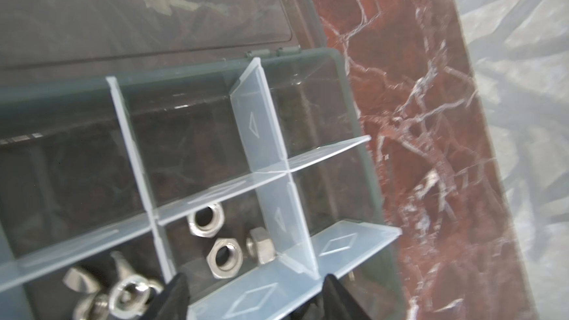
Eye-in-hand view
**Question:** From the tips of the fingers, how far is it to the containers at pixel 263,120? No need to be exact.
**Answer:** ~3 in

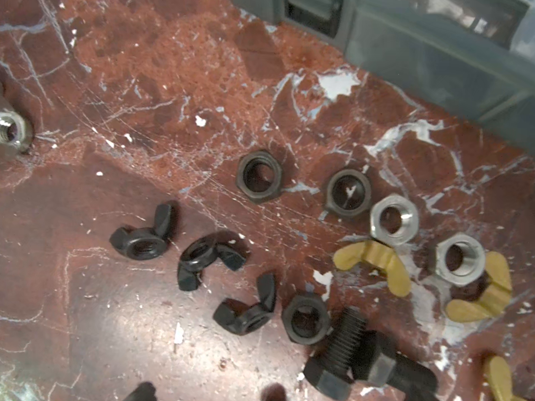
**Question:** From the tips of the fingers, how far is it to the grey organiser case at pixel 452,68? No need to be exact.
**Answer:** ~5 in

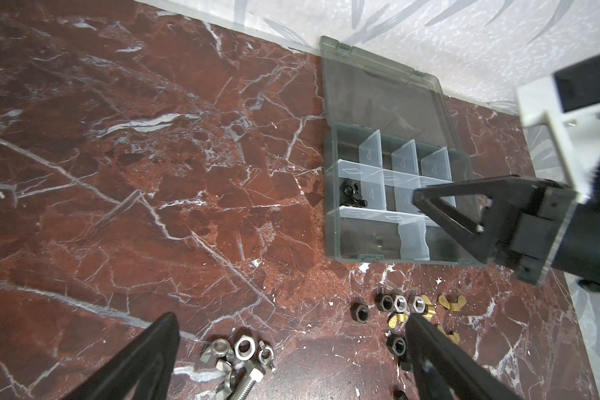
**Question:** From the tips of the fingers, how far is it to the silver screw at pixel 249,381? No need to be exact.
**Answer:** ~9 in

